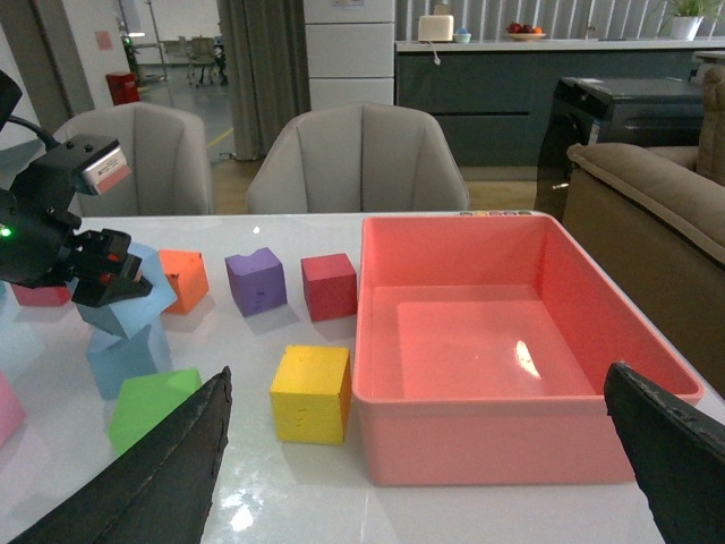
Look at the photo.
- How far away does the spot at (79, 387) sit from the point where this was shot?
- 478 millimetres.
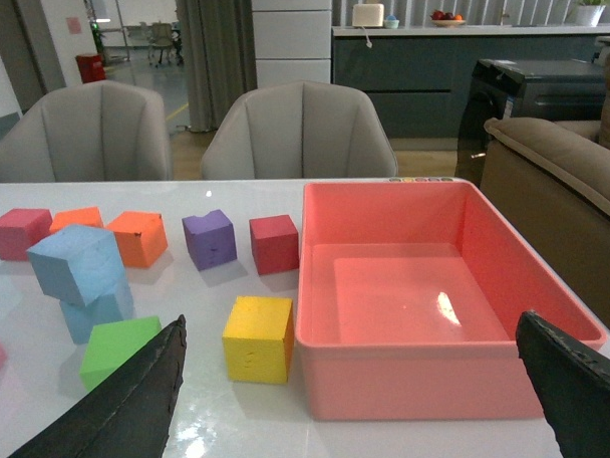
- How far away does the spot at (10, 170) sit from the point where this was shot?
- 1047 millimetres.
